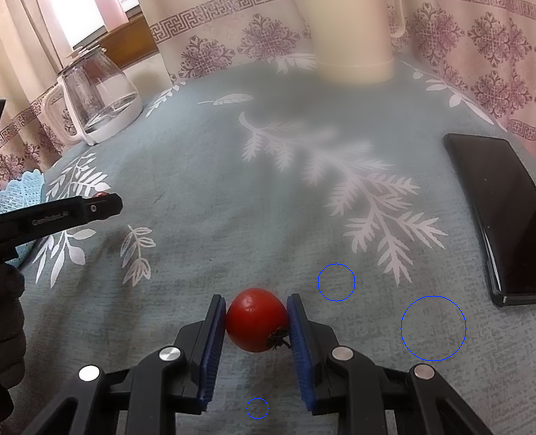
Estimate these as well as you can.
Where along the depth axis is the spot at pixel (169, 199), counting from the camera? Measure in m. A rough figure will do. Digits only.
0.24
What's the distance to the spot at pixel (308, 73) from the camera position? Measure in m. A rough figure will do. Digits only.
0.41
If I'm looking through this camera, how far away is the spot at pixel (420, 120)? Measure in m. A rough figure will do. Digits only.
0.24
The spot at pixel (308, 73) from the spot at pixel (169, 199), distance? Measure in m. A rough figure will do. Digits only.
0.32
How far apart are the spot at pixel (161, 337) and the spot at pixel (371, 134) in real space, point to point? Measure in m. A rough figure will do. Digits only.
0.24
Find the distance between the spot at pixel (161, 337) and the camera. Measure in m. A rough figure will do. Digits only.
0.14
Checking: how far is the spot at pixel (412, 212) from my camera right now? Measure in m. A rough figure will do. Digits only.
0.16
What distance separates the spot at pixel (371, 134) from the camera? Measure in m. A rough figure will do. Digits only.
0.24
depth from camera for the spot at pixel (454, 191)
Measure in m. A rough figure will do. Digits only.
0.17
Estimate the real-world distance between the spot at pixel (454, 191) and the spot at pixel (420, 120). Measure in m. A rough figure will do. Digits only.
0.11
